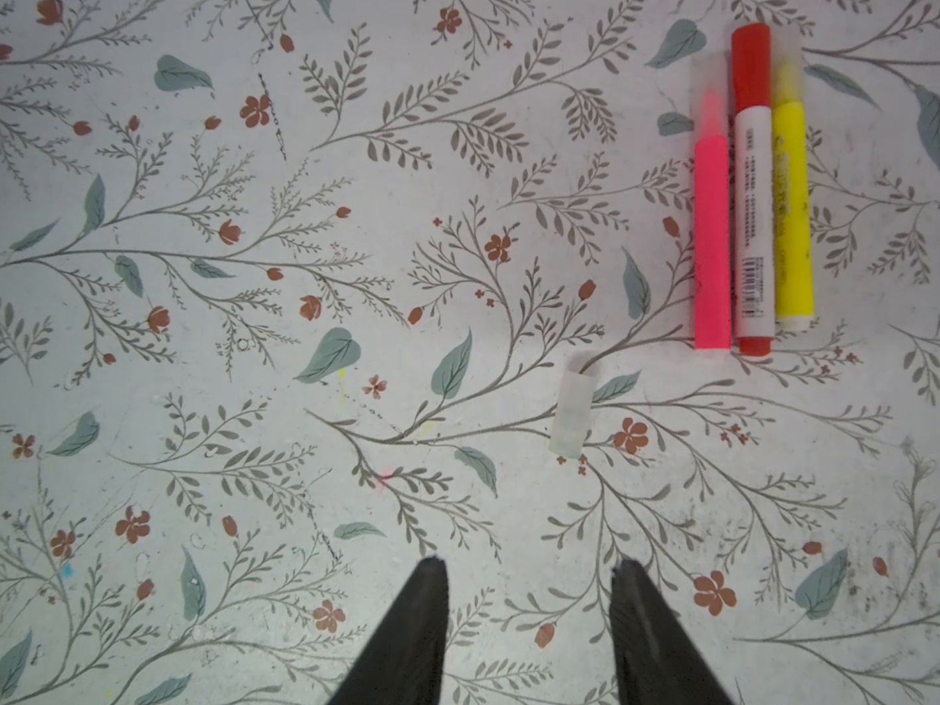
**Suppose the translucent pen cap near x=708, y=64 is slid to the left in the camera's view while the gripper stays still. Relative to the gripper, is the translucent pen cap near x=708, y=64 moving toward it or away from it?**
Toward it.

**If this image were displayed mirrored, would the translucent pen cap near x=708, y=64 show up on the left or right half?**
Left.

